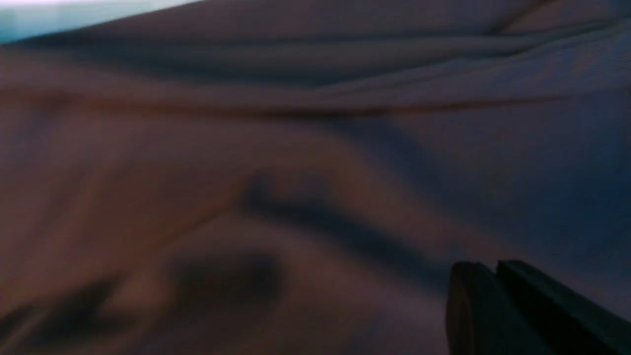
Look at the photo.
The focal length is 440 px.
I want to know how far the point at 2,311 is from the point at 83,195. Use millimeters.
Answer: approx 58 millimeters
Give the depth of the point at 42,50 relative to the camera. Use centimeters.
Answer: The camera is 16.9 centimeters from the point at 42,50.
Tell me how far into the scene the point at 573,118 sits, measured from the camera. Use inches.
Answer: Estimated at 7.7 inches.
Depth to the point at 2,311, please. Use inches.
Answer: Close to 7.1 inches.
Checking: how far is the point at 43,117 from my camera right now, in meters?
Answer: The depth is 0.172 meters.
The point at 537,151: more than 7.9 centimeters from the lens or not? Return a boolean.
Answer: True
